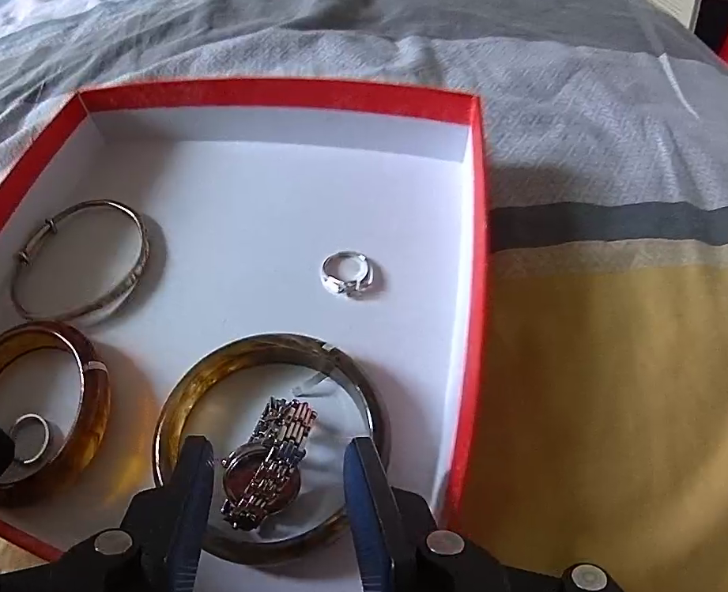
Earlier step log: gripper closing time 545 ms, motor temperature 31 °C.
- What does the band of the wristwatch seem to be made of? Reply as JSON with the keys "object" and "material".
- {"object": "watch band", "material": "metal"}
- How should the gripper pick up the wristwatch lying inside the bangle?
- Grip it gently by its metal band, avoiding pressure on the watch face.
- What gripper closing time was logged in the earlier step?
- 545 ms
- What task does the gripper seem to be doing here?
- Picking up or sorting jewellery
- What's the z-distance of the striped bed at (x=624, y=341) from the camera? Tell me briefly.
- 0.163 m from the camera.
